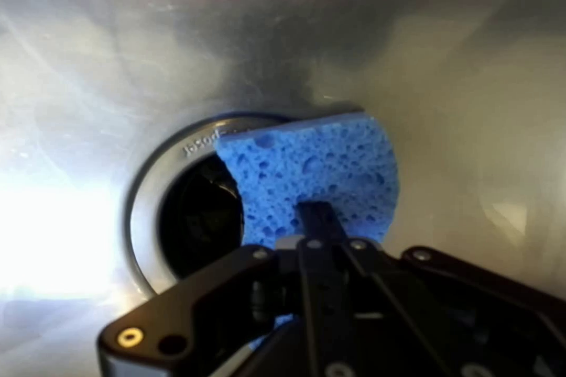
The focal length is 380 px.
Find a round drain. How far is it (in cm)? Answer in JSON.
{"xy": [185, 206], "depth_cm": 20.9}
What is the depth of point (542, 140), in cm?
17.5
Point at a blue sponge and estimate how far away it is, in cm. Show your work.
Location: (322, 158)
Edges: (241, 196), (396, 172)
Size in the image = √((396 − 241)² + (196 − 172)²) = 157 px
Real size ≈ 6.6 cm
Distance from the camera = focal length × real size / size in the image = 380 × 6.6 / 157 = 16.0 cm
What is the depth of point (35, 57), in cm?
15.4
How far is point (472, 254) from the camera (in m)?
0.195
